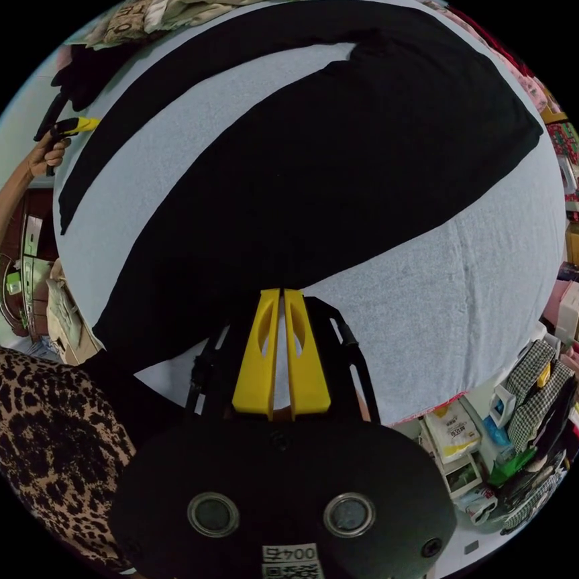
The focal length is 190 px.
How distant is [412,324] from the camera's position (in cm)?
20.6

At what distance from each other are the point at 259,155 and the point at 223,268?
5.62 inches

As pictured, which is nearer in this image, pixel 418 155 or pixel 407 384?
pixel 418 155

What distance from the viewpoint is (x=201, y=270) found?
0.226 meters

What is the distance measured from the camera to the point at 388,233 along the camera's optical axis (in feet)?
0.611

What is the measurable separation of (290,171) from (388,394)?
1.082ft

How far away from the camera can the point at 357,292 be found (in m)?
0.208

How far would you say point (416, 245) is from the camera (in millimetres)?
185

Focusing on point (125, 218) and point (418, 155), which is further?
point (125, 218)

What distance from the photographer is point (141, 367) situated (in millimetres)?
302

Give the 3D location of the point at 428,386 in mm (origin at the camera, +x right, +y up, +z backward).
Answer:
(222, -148, -222)

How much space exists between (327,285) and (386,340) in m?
0.108

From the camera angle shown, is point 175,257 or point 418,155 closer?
point 418,155

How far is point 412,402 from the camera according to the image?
233mm

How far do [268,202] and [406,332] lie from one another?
0.757 ft

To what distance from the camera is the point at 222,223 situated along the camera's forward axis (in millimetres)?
208

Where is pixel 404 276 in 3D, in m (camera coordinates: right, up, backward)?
(0.135, 0.017, -0.195)

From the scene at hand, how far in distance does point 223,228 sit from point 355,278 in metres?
0.167

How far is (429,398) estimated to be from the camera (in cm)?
22.7

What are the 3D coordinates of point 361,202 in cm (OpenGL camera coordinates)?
(7.8, 9.4, -18.2)

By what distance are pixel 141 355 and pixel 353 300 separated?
15.83 inches
